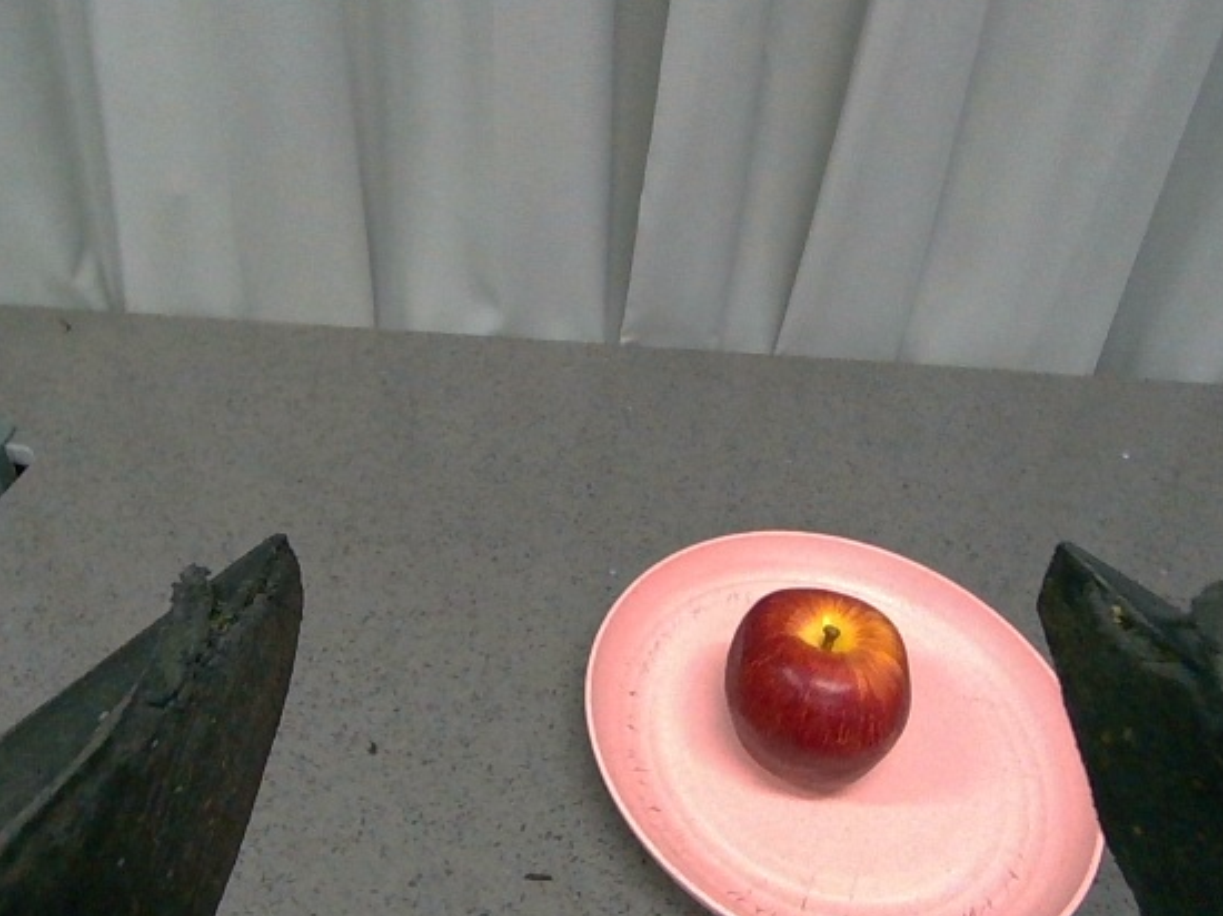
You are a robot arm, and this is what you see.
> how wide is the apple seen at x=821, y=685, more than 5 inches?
No
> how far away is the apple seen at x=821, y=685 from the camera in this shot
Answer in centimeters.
It's roughly 35.5 centimeters from the lens.
